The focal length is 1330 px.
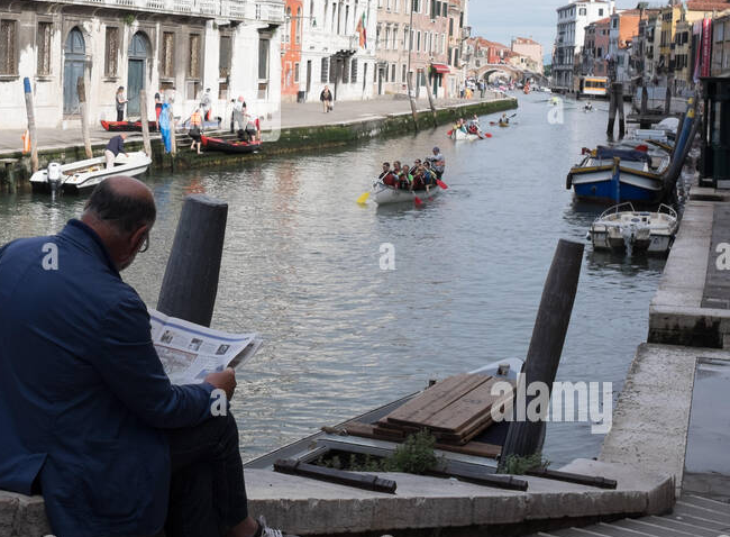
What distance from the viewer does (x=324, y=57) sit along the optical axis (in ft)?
220

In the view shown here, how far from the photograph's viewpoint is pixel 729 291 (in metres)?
14.4

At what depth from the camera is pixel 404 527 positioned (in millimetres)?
5149

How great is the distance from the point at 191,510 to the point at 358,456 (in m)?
3.40

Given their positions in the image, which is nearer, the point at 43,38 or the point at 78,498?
the point at 78,498

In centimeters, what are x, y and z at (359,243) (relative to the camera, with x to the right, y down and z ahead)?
(-10, -45, 2393)

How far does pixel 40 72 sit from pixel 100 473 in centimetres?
3329

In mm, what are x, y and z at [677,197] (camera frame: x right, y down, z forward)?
(7449, -1743, 32886)

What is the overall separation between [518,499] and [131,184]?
2784mm

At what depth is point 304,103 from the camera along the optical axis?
2504 inches

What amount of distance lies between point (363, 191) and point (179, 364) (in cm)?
2848

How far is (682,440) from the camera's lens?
8.34 metres

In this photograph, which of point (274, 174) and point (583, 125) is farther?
point (583, 125)

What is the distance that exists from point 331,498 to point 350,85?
68091 mm

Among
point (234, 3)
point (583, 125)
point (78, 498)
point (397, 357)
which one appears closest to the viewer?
point (78, 498)

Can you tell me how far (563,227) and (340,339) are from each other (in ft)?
43.4

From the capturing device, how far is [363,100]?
239 feet

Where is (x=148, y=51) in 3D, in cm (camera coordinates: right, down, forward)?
(-676, -681, 4107)

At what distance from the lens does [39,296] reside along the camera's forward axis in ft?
11.4

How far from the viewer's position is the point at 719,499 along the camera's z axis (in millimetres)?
7560

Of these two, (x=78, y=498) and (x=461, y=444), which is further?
(x=461, y=444)

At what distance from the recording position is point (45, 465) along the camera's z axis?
3.54 meters

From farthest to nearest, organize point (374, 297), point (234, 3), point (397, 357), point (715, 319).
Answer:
1. point (234, 3)
2. point (374, 297)
3. point (397, 357)
4. point (715, 319)
